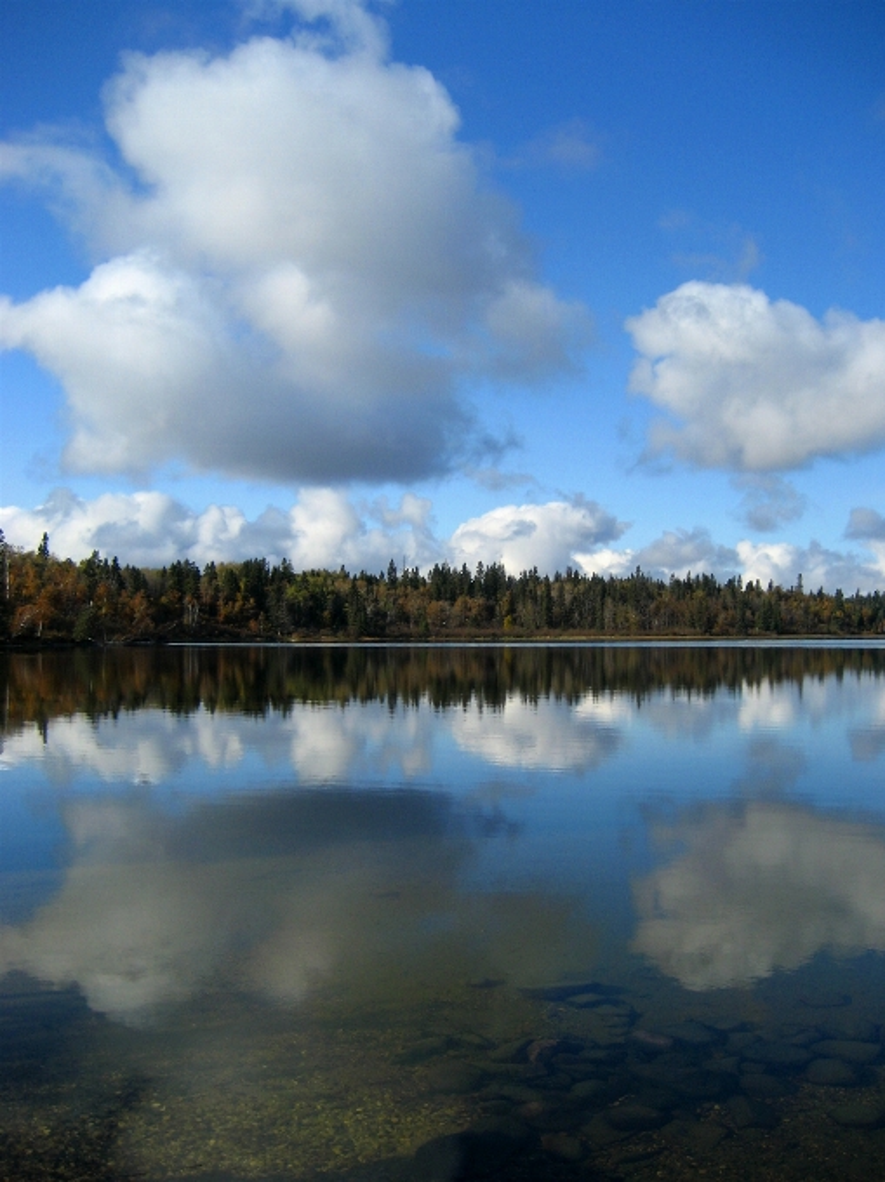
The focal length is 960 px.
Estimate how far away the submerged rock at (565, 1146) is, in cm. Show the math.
Opposite edges: (541, 1136), (584, 1154)
Physical size ~ 31.8 cm
Size in the image = sqrt((584 - 541)**2 + (1154 - 1136)**2) = 47 px
Distance from the camera = focal length * physical size / size in the image = 960 * 31.8 / 47 = 649.5 cm
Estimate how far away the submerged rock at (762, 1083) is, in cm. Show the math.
Opposite edges: (739, 1079), (786, 1090)
Physical size ~ 36.9 cm
Size in the image = sqrt((786 - 739)**2 + (1090 - 1079)**2) = 48 px
Distance from the camera = focal length * physical size / size in the image = 960 * 36.9 / 48 = 738.0 cm
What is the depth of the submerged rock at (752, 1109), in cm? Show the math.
Opposite edges: (728, 1111), (775, 1111)
Physical size ~ 34.0 cm
Size in the image = 775 - 728 = 47 px
Distance from the camera = focal length * physical size / size in the image = 960 * 34.0 / 47 = 694.5 cm
